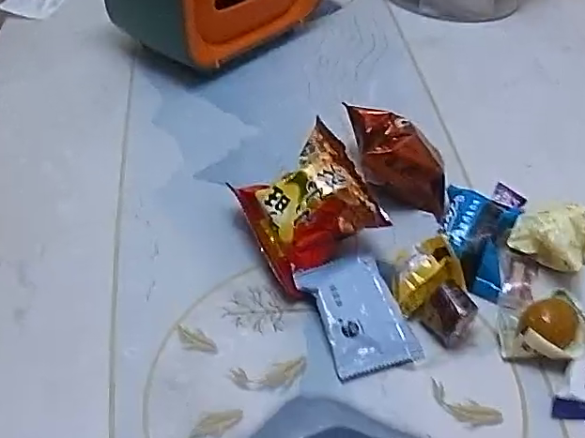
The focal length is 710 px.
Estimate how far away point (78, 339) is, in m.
0.474
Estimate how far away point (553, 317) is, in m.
0.462
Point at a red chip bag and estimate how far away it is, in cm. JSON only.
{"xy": [309, 218], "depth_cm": 48.1}
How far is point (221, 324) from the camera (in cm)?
48.6
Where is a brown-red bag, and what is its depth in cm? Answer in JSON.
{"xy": [393, 152], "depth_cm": 52.1}
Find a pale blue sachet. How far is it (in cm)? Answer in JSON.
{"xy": [361, 321], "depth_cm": 47.5}
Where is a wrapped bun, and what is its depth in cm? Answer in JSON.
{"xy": [544, 326], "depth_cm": 46.0}
